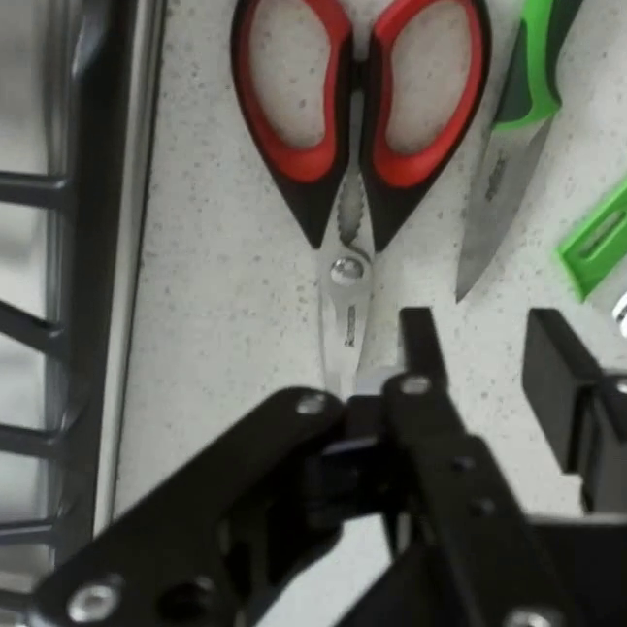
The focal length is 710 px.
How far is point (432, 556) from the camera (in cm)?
8.5
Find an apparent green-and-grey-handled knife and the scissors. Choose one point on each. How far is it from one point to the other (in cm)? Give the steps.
Apparent green-and-grey-handled knife: at (494, 188), depth: about 28.7 cm
Scissors: at (347, 225), depth: about 29.8 cm
Offset across the image: about 6.1 cm
Depth offset = 29.8 - 28.7 = 1.1 cm
Distance = sqrt(offset across the image^2 + depth offset^2) = sqrt(6.1^2 + 1.1^2) = 6.2 cm
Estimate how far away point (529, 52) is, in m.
0.251
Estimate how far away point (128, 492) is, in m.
0.393
